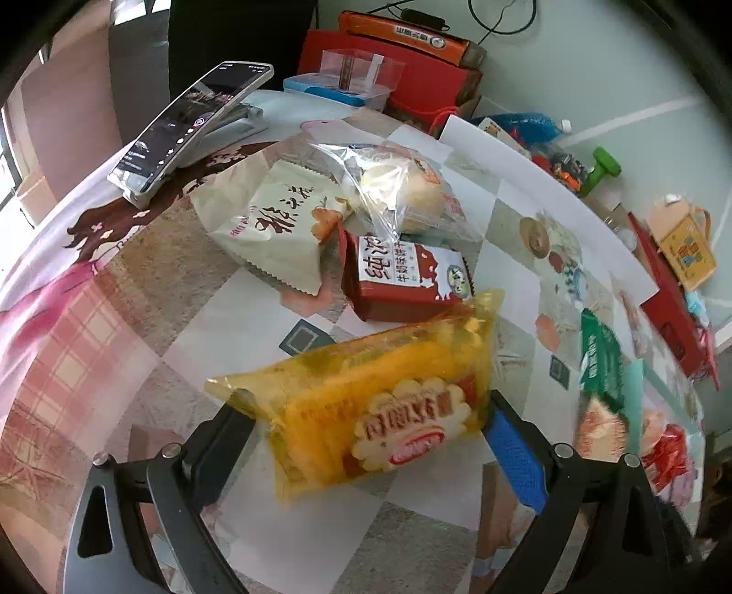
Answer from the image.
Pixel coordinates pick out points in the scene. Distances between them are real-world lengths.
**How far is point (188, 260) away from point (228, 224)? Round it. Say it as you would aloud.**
three centimetres

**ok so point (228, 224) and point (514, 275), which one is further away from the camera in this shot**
point (514, 275)

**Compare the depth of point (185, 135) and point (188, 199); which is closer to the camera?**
point (188, 199)

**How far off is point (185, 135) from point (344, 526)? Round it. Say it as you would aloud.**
twenty-seven centimetres

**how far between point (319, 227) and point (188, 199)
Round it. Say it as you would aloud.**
seven centimetres

